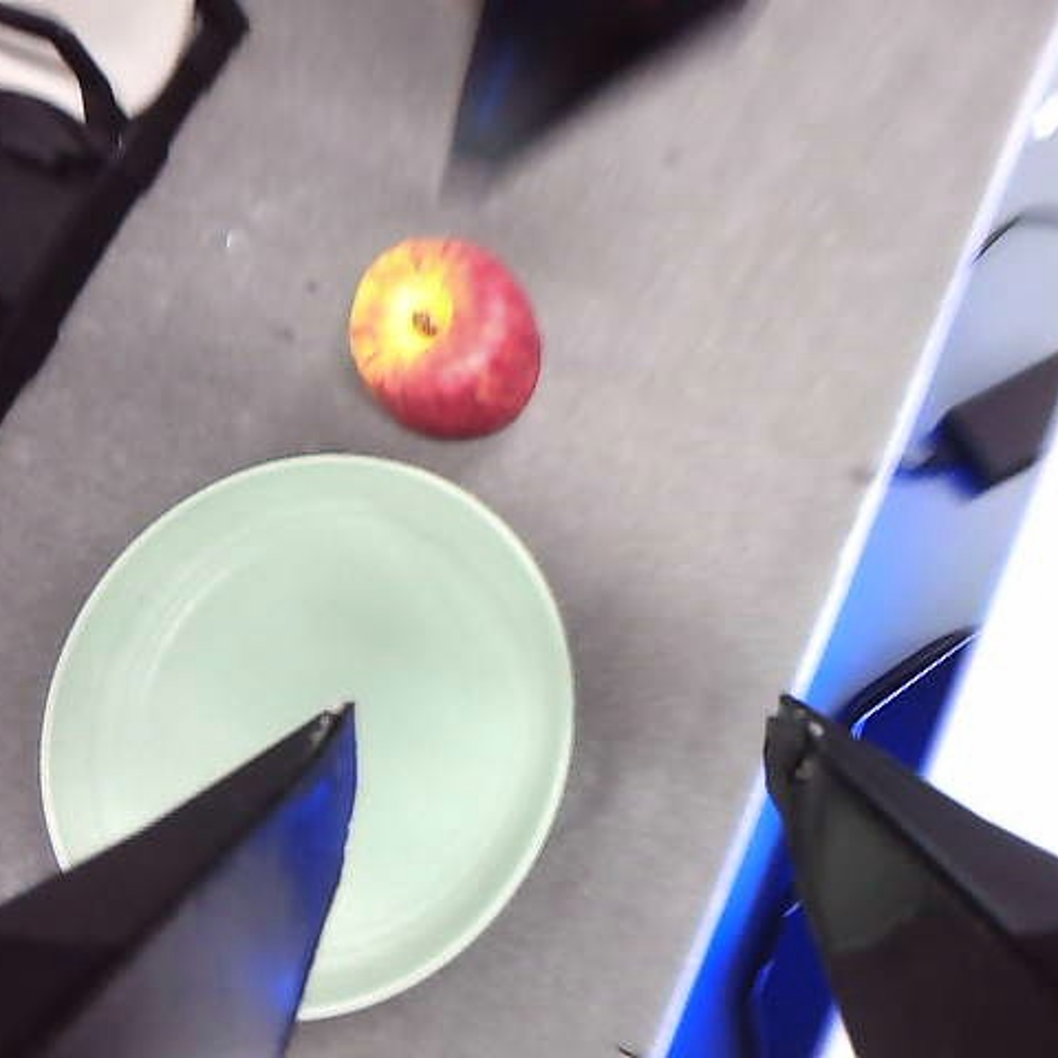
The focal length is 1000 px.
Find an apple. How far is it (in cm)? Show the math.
Location: (444, 336)
Opposite edges: (444, 239), (444, 435)
Size in the image = 435 - 239 = 196 px
Actual size: about 7.2 cm
Distance from the camera = focal length * actual size / size in the image = 1000 * 7.2 / 196 = 36.7 cm
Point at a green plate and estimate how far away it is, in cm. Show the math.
Location: (316, 583)
Opposite edges: (105, 578), (537, 852)
Size in the image = sqrt((537 - 105)^2 + (852 - 578)^2) = 512 px
Actual size: about 19.9 cm
Distance from the camera = focal length * actual size / size in the image = 1000 * 19.9 / 512 = 38.9 cm
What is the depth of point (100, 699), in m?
0.387
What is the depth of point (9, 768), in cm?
40.6
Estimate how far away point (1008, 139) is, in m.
0.407
